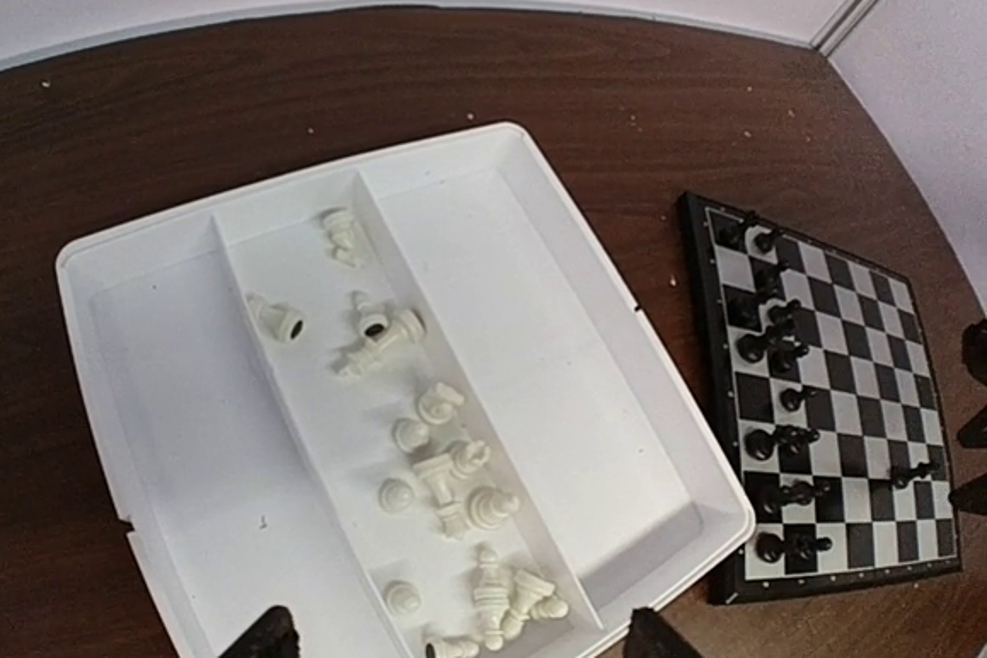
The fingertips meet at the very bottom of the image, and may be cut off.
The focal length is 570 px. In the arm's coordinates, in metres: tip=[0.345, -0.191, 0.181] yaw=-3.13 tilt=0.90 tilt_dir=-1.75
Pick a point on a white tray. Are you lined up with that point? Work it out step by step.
White tray: at (246, 461)
Where the gripper would land if it went straight down: (376, 615)
Offset right in the image ≈ -0.063 m
Offset up in the image ≈ 0.066 m
Image right, in the arm's axes = (cos(yaw), sin(yaw)) = (cos(-3.13), sin(-3.13)) = (-1.000, -0.012)
Image up, in the arm's axes = (-sin(yaw), cos(yaw)) = (0.012, -1.000)
Move = offset right * image right + offset up * image up = -0.063 * (-1.000, -0.012) + 0.066 * (0.012, -1.000) = (0.064, -0.065) m
Goal = tip + move = (0.345, -0.191) + (0.064, -0.065) = (0.409, -0.256) m
Distance to move = sqrt(0.064^2 + (-0.065)^2) = 0.091 m
Lined up (within 0.02 m)? 0.091 >= 0.02, so no
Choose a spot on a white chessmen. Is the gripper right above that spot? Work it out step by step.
White chessmen: at (493, 505)
Where the gripper would land if it went straight down: (376, 615)
Offset right in the image ≈ 0.051 m
Offset up in the image ≈ 0.051 m
Image right, in the arm's axes = (cos(yaw), sin(yaw)) = (cos(-3.13), sin(-3.13)) = (-1.000, -0.012)
Image up, in the arm's axes = (-sin(yaw), cos(yaw)) = (0.012, -1.000)
Move = offset right * image right + offset up * image up = 0.051 * (-1.000, -0.012) + 0.051 * (0.012, -1.000) = (-0.050, -0.052) m
Goal = tip + move = (0.345, -0.191) + (-0.050, -0.052) = (0.295, -0.243) m
Distance to move = sqrt((-0.050)^2 + (-0.052)^2) = 0.072 m
Lined up (within 0.02 m)? 0.072 >= 0.02, so no
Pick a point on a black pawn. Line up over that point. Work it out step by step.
Black pawn: at (791, 398)
Where the gripper would land if it went straight down: (376, 615)
Offset right in the image ≈ 0.253 m
Offset up in the image ≈ 0.119 m
Image right, in the arm's axes = (cos(yaw), sin(yaw)) = (cos(-3.13), sin(-3.13)) = (-1.000, -0.012)
Image up, in the arm's axes = (-sin(yaw), cos(yaw)) = (0.012, -1.000)
Move = offset right * image right + offset up * image up = 0.253 * (-1.000, -0.012) + 0.119 * (0.012, -1.000) = (-0.252, -0.122) m
Goal = tip + move = (0.345, -0.191) + (-0.252, -0.122) = (0.093, -0.313) m
Distance to move = sqrt((-0.252)^2 + (-0.122)^2) = 0.280 m
Lined up already (within 0.02 m)? 0.280 >= 0.02, so no
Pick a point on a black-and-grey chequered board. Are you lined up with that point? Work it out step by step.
Black-and-grey chequered board: at (875, 411)
Where the gripper would land if it went straight down: (376, 615)
Offset right in the image ≈ 0.358 m
Offset up in the image ≈ 0.117 m
Image right, in the arm's axes = (cos(yaw), sin(yaw)) = (cos(-3.13), sin(-3.13)) = (-1.000, -0.012)
Image up, in the arm's axes = (-sin(yaw), cos(yaw)) = (0.012, -1.000)
Move = offset right * image right + offset up * image up = 0.358 * (-1.000, -0.012) + 0.117 * (0.012, -1.000) = (-0.357, -0.121) m
Goal = tip + move = (0.345, -0.191) + (-0.357, -0.121) = (-0.012, -0.312) m
Distance to move = sqrt((-0.357)^2 + (-0.121)^2) = 0.377 m
Lined up (within 0.02 m)? 0.377 >= 0.02, so no
